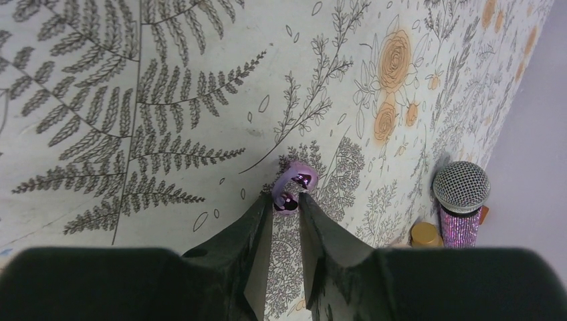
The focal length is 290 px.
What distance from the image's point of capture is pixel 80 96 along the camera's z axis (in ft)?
0.282

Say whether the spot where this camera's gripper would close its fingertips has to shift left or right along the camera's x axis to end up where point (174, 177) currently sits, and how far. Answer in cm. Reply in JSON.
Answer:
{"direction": "left", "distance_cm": 4.3}

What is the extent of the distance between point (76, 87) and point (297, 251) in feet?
0.473

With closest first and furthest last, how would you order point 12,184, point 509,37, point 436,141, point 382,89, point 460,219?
point 12,184 → point 382,89 → point 436,141 → point 460,219 → point 509,37

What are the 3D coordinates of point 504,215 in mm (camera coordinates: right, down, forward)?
(344, 81, 451)

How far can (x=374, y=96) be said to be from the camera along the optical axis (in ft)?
0.616

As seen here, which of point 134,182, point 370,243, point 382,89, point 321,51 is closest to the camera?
point 134,182

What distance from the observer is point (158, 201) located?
112 mm

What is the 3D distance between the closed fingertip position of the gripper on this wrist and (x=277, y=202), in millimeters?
5

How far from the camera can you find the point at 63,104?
84 millimetres

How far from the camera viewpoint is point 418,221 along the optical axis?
322mm

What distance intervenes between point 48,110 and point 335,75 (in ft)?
0.410

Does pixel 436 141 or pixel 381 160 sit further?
pixel 436 141

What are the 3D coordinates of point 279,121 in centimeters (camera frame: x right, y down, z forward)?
(-0.3, -2.1, 14.1)

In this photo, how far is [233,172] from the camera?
0.132 m

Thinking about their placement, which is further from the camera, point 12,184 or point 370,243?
point 370,243

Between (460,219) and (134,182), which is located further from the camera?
(460,219)

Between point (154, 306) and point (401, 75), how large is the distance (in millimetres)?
211

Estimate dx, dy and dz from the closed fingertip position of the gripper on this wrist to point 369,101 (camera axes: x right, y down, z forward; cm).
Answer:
(5.4, -5.8, 3.7)

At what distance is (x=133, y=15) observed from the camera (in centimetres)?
8.8

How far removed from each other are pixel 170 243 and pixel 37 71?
7.6 centimetres

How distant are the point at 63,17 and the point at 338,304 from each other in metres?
0.101

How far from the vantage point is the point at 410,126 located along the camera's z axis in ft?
0.773

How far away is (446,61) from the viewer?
0.244 m

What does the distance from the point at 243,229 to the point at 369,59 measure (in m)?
0.131

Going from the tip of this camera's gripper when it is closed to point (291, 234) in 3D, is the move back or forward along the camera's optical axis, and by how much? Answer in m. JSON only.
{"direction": "forward", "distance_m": 0.026}

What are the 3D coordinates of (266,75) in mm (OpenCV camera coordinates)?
(-9, -39, 127)
